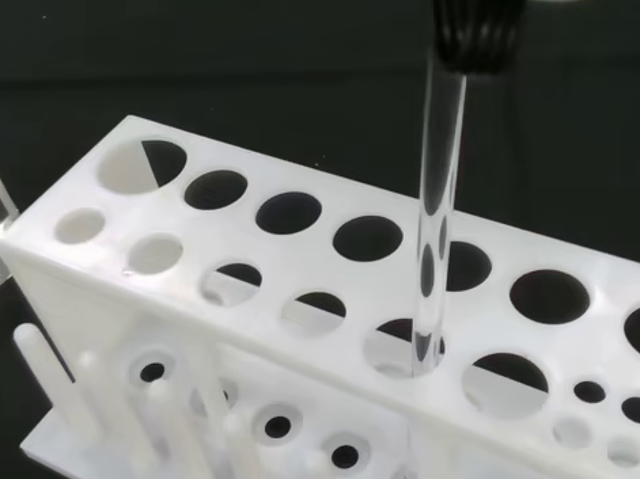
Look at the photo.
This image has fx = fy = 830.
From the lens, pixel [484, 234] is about 24.6 centimeters away.
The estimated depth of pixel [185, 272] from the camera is 25.0 centimeters.
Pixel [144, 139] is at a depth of 30.0 centimeters.
